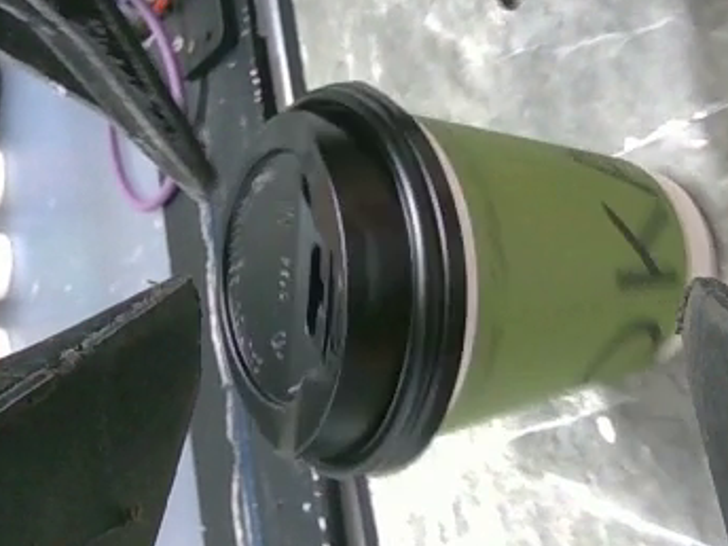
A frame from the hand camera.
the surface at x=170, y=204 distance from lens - 52 cm
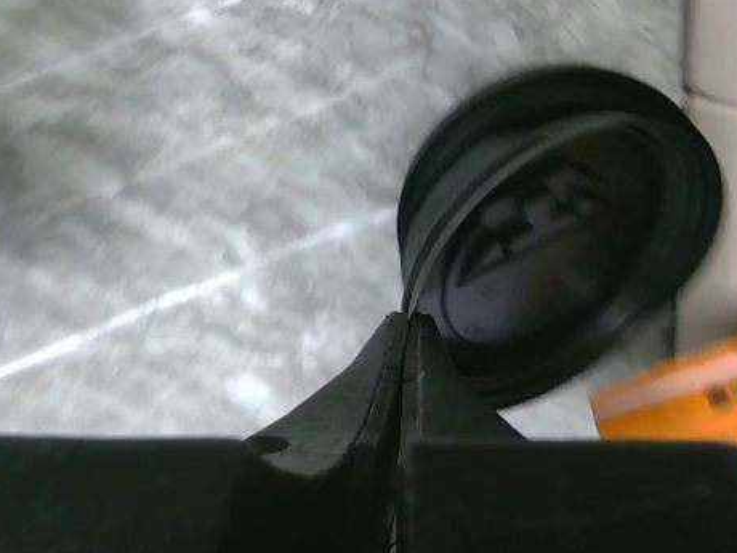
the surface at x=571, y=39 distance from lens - 17 cm
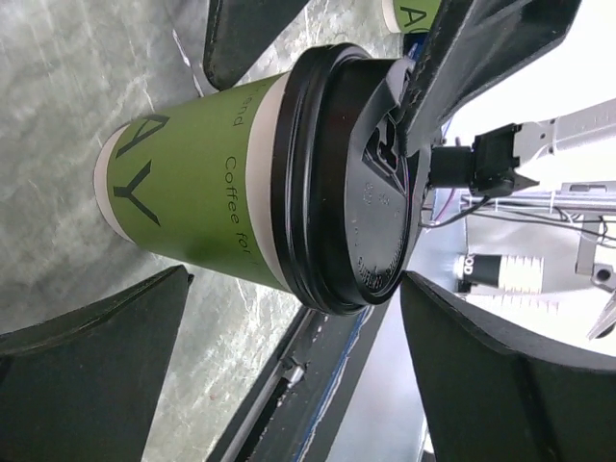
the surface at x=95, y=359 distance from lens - 9 cm
